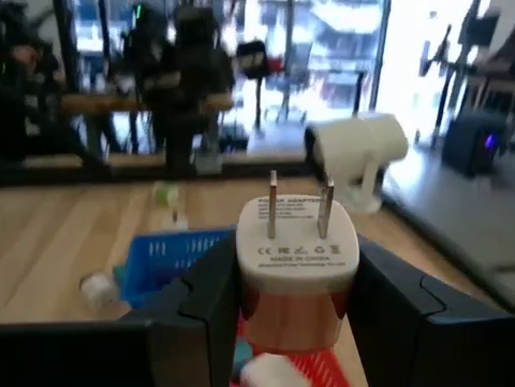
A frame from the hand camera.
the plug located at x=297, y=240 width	3 cm
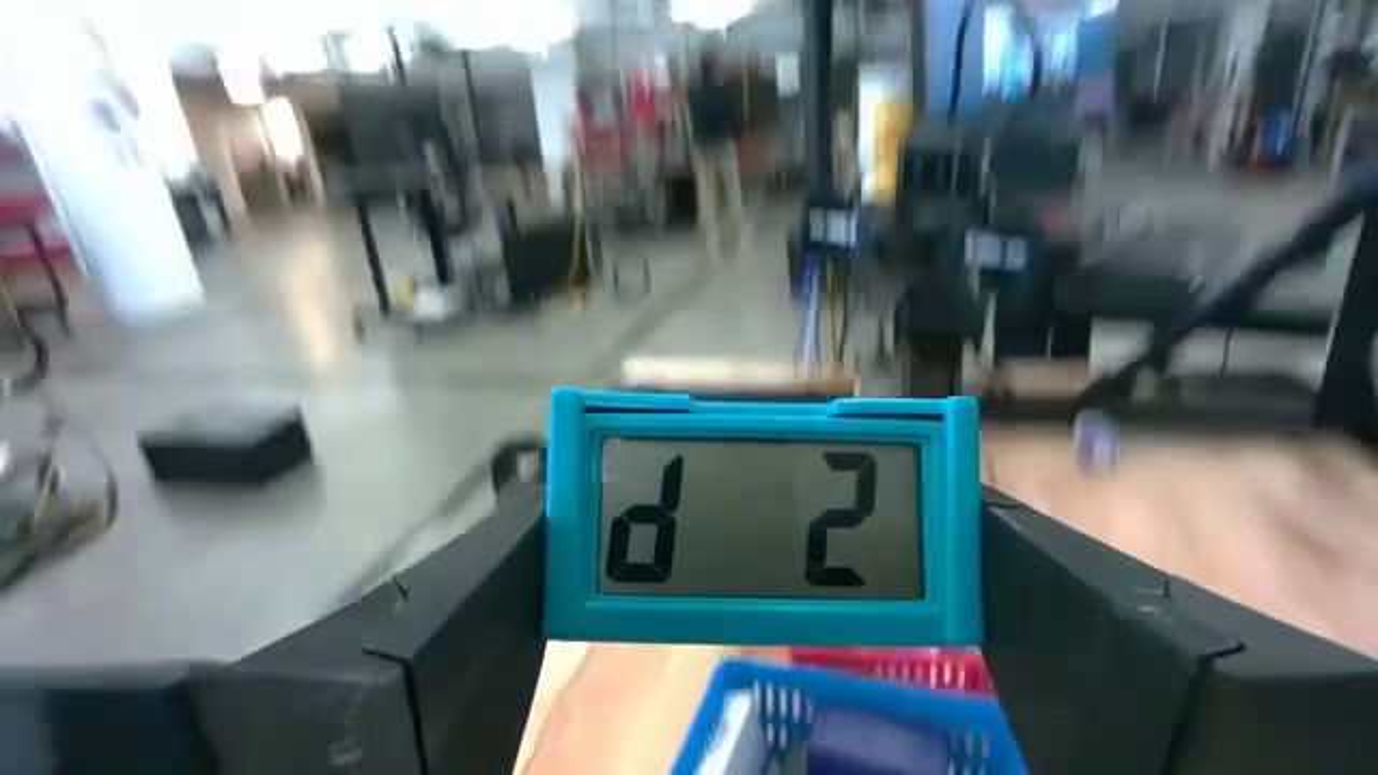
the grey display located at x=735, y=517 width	2 cm
